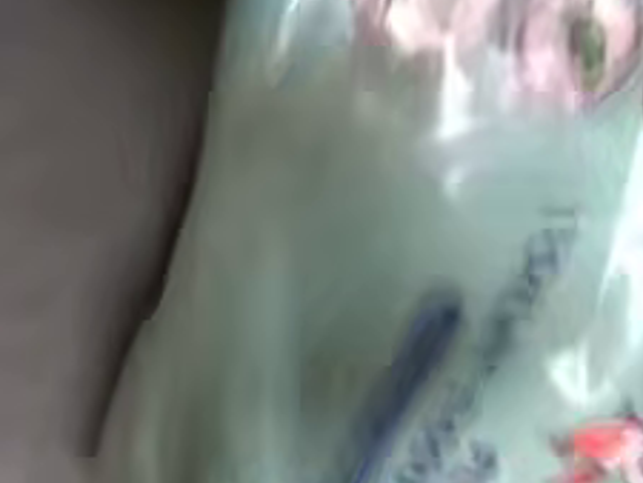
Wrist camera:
What's the distance to the spot at [201, 207] from the camera position (metres)?
Answer: 0.148
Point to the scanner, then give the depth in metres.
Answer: not in this picture
